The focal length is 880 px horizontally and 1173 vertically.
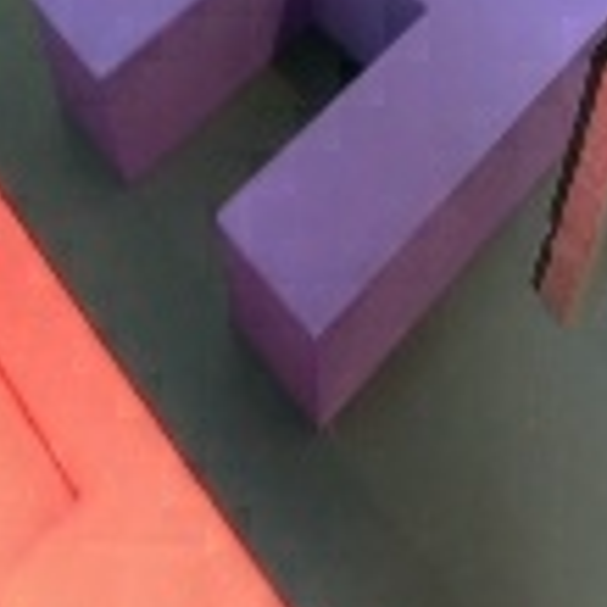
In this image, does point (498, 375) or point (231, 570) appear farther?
point (498, 375)

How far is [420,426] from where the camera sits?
188 millimetres

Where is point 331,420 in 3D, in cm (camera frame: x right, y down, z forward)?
(0.6, 1.9, 18.9)

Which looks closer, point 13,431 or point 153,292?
point 13,431

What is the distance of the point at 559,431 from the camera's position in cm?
18.6

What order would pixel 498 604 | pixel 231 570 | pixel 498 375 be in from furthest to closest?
pixel 498 375, pixel 498 604, pixel 231 570

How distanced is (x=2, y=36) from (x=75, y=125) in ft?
0.115

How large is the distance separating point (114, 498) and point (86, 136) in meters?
0.115

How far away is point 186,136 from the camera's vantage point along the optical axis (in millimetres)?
223

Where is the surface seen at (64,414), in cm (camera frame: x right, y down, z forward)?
(-3.5, 1.2, 13.1)

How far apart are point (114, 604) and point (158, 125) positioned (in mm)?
113

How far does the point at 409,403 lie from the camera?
19.0 cm

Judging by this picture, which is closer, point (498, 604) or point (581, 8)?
point (498, 604)

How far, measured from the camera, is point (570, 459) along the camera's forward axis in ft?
0.602

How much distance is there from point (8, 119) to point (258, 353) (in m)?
0.086

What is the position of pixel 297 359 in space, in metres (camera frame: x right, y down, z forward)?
(-0.001, 0.008, 0.176)

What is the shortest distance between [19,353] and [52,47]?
0.305 feet

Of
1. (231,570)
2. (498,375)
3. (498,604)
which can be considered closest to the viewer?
(231,570)

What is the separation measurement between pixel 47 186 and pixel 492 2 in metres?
0.113

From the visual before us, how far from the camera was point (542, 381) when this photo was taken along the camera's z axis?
19.2 cm

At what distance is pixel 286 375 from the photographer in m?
0.187

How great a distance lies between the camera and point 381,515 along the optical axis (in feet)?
0.590

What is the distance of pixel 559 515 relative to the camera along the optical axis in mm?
179
